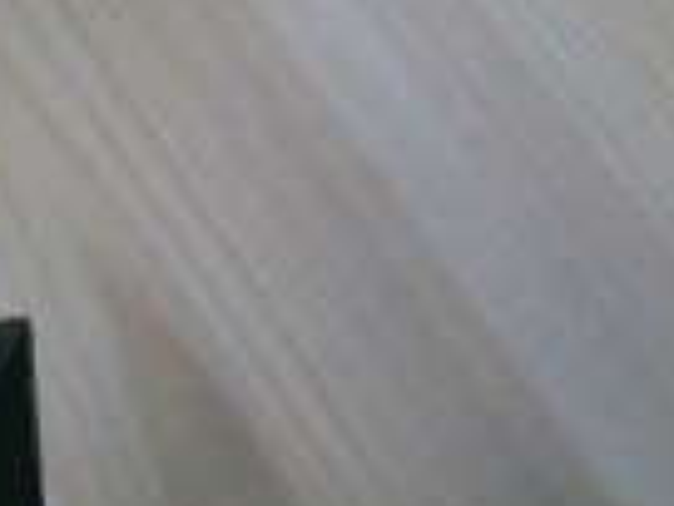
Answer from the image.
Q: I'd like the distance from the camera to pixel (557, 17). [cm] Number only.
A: 15.9
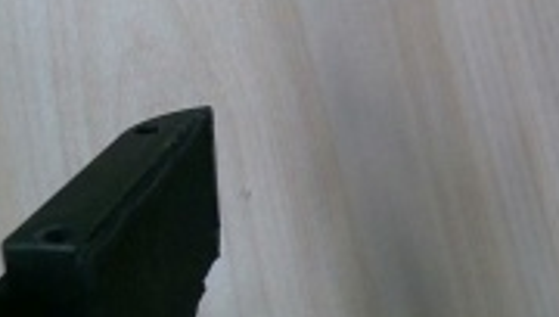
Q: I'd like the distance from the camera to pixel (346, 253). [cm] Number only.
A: 14.9
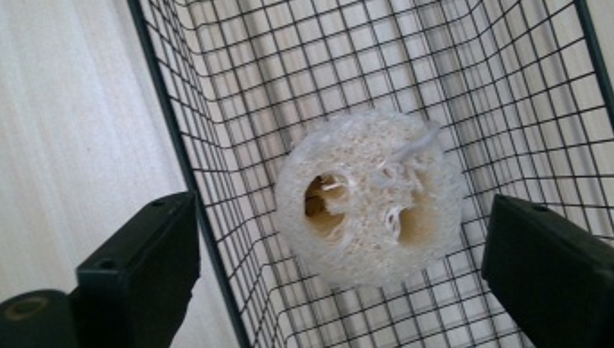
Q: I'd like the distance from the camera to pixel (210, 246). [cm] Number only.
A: 12.9
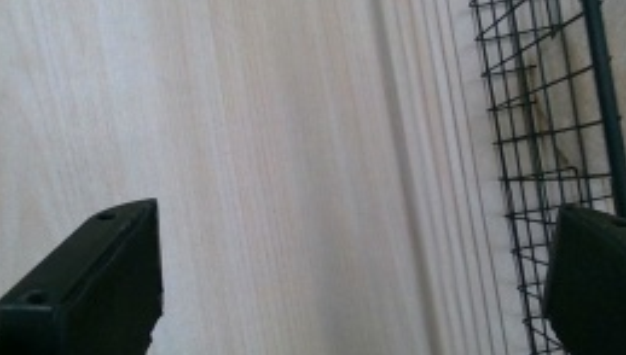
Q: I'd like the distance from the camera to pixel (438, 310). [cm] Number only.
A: 19.6
